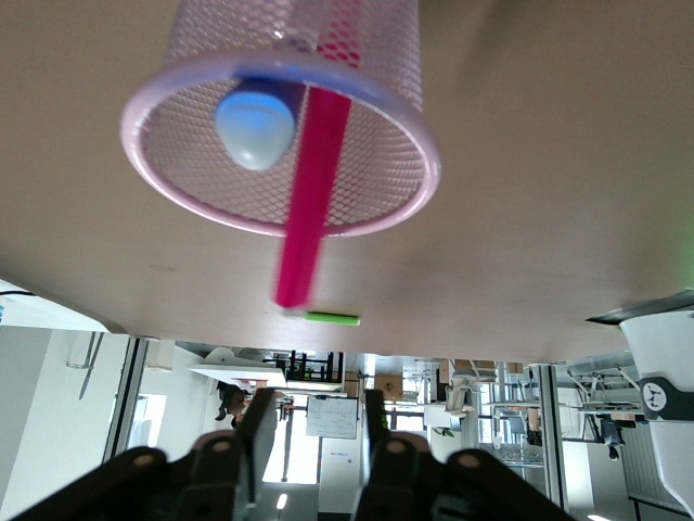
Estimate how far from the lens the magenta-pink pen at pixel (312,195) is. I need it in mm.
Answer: 139 mm
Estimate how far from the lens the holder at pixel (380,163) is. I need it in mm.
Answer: 141 mm
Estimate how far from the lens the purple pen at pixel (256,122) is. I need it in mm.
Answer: 104 mm
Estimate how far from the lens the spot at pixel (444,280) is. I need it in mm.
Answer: 523 mm
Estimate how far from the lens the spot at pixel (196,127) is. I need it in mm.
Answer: 131 mm
